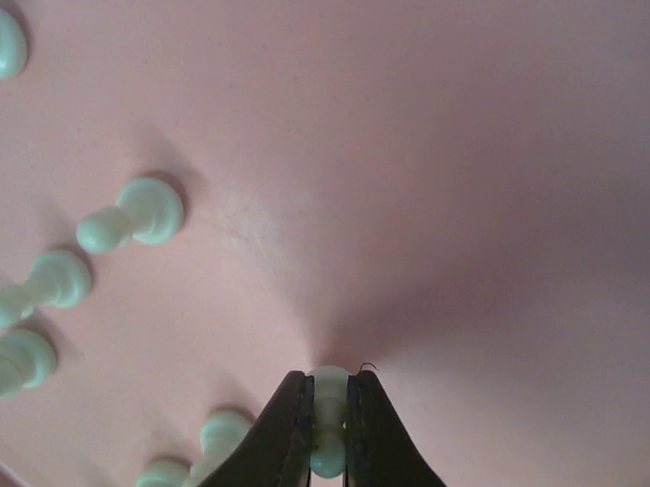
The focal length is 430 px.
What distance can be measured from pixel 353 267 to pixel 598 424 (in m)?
0.07

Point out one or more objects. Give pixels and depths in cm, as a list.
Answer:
- pink tray (469, 148): 8.5 cm

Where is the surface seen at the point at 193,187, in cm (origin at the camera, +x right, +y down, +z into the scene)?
(-3.1, -1.3, 10.0)

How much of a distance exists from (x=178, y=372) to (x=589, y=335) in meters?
0.10

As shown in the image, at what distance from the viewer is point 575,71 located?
7.7 cm

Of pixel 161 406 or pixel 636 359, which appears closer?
pixel 636 359

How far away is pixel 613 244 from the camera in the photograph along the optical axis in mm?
85

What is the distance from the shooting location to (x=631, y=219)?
0.273 feet

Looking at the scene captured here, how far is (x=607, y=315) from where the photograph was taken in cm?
9.0

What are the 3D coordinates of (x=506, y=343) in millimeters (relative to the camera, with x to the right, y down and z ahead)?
(42, 23, 97)

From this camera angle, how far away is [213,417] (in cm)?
11.9

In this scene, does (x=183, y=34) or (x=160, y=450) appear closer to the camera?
(x=183, y=34)

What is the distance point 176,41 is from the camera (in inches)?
3.54

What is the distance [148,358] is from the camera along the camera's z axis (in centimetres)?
11.9

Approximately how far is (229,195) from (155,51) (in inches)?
1.36

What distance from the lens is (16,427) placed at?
139mm

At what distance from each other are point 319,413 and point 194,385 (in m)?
0.05

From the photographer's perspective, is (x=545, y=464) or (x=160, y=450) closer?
(x=545, y=464)
